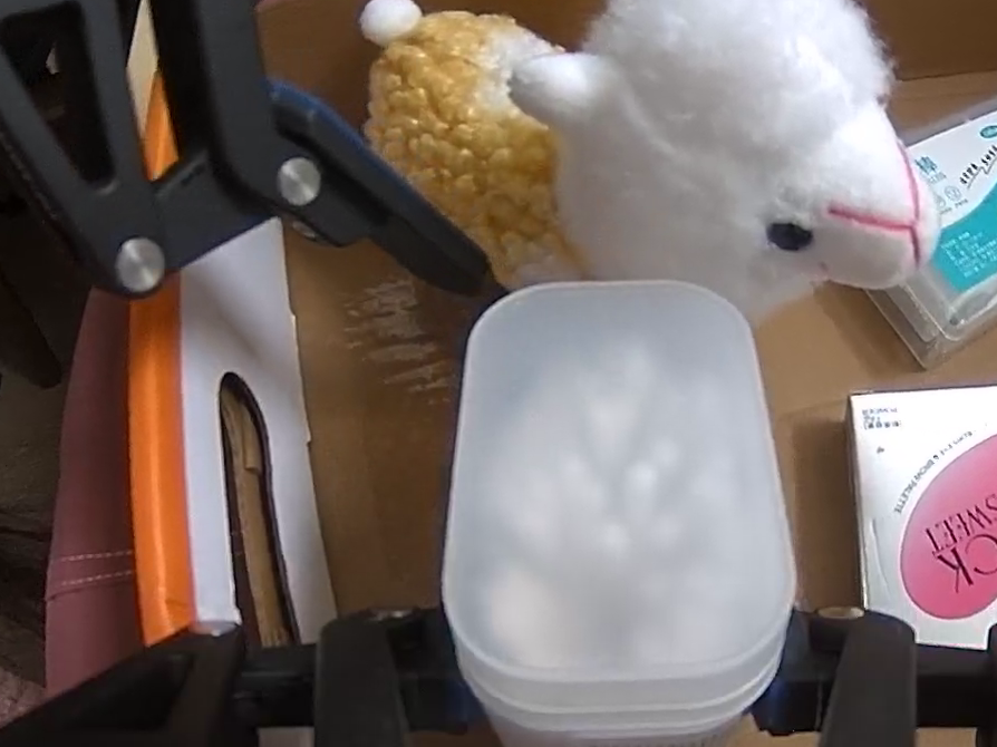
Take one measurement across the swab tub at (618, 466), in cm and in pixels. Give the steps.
Physical span ≈ 4.0 cm
Edges: (443, 541), (791, 541)
Span in pixels = 791 − 443 = 348 px
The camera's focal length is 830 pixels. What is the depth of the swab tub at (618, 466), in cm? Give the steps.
Depth = focal length × physical span / span in pixels = 830 × 4.0 / 348 = 9.5 cm
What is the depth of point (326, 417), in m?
0.200
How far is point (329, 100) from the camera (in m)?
0.200
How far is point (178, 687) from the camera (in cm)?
8.0
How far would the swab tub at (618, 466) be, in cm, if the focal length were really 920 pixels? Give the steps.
Depth = focal length × physical span / span in pixels = 920 × 4.0 / 348 = 10.6 cm
